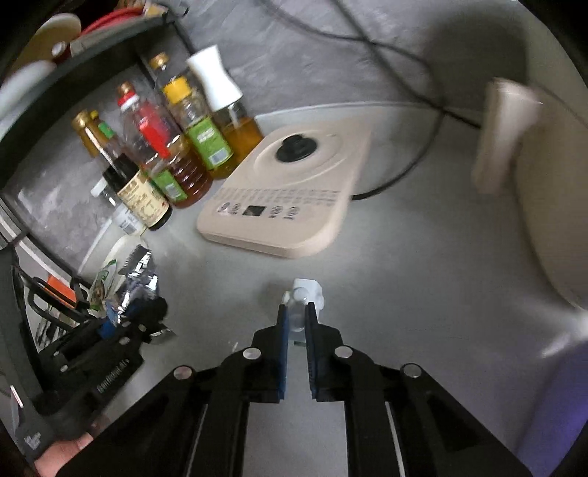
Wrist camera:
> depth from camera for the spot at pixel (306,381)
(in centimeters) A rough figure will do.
14 centimeters.
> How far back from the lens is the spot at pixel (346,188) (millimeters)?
200 millimeters.
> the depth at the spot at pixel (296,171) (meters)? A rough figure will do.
0.24 meters.
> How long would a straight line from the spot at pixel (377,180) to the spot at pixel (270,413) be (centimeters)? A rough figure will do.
24 centimeters.
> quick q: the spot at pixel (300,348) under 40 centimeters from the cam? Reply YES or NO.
YES.
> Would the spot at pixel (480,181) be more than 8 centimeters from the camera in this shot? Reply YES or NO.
YES.
